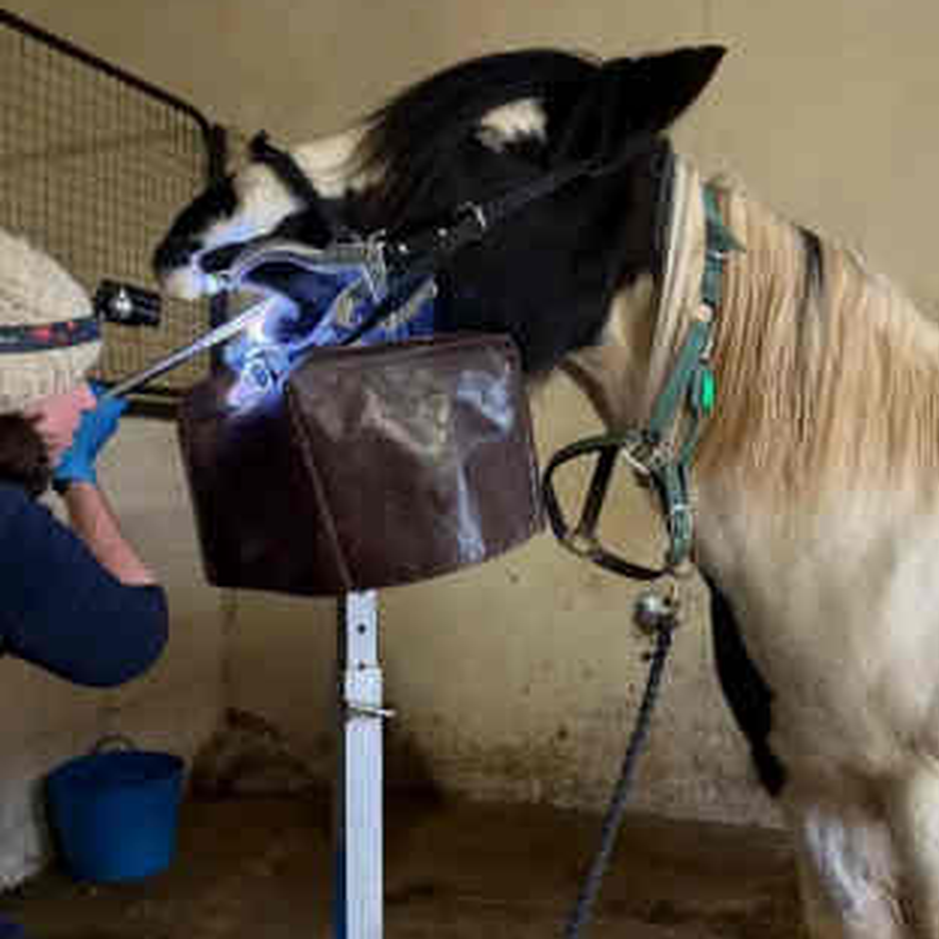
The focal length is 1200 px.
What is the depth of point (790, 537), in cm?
180.1
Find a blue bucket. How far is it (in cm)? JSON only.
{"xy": [115, 814], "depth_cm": 320.8}
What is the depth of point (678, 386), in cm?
174.1
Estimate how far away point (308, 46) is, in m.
4.068
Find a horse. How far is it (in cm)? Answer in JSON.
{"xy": [814, 552], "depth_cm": 179.5}
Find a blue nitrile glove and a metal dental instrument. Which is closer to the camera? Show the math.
Blue nitrile glove: at (88, 440), depth: about 160.1 cm
Metal dental instrument: at (191, 350), depth: about 136.3 cm
Depths: 136.3 < 160.1
Closer: metal dental instrument
